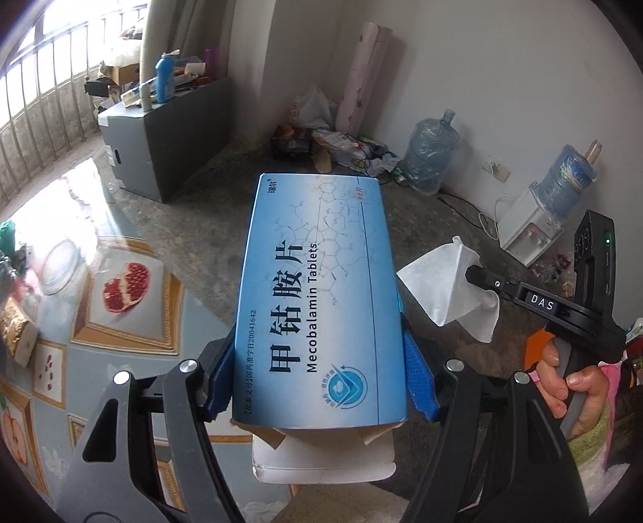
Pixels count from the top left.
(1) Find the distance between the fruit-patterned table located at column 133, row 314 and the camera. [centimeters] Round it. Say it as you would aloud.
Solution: seventeen centimetres
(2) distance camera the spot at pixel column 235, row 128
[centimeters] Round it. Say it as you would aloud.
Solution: one hundred seventeen centimetres
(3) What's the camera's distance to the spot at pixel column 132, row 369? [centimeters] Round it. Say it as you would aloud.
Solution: fourteen centimetres
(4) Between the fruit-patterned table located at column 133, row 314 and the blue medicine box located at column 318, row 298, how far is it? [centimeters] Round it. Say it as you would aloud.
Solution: nineteen centimetres
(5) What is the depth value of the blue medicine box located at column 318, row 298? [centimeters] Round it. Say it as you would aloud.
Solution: ten centimetres
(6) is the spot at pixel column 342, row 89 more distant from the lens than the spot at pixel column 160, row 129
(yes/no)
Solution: yes
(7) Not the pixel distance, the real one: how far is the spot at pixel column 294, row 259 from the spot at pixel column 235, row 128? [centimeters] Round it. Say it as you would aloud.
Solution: one hundred thirty-six centimetres
